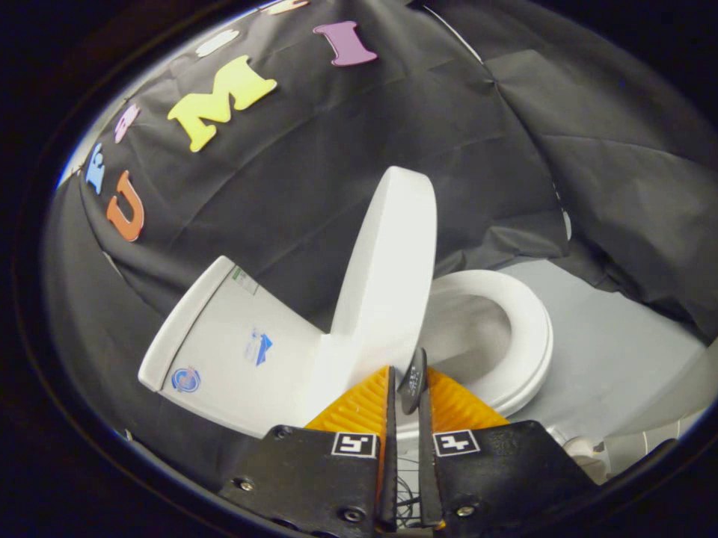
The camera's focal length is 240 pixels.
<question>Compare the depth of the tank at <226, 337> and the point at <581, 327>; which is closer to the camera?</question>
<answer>tank at <226, 337></answer>
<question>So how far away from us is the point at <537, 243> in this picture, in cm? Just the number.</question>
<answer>82.1</answer>
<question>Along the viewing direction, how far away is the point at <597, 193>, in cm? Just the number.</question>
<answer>38.1</answer>
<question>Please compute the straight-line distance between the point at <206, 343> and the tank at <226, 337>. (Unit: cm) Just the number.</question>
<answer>5.1</answer>
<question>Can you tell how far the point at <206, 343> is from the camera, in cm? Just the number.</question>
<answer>32.6</answer>
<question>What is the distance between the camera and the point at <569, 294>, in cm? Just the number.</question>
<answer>60.7</answer>
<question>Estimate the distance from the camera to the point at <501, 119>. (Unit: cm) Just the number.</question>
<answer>54.9</answer>
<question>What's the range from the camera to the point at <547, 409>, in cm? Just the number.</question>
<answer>36.3</answer>
